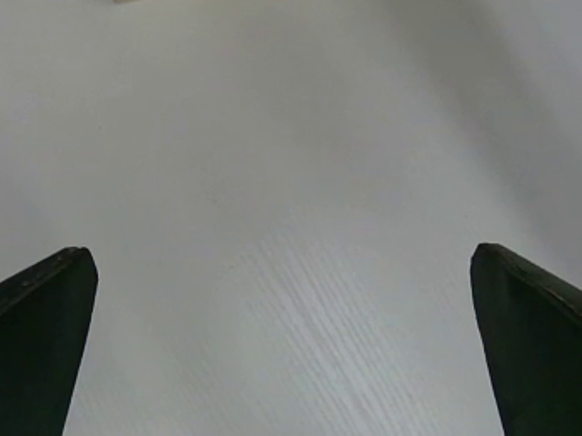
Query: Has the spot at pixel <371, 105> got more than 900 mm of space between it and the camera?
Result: No.
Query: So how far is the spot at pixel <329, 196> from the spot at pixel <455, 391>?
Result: ~148 mm.
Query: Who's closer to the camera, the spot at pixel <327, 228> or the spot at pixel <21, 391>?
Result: The spot at pixel <21, 391>.
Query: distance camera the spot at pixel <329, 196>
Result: ~432 mm.
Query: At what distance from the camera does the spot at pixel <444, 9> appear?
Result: ~499 mm.
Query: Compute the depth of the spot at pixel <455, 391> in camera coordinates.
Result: ~429 mm.
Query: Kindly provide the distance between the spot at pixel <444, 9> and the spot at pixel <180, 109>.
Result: ~225 mm.
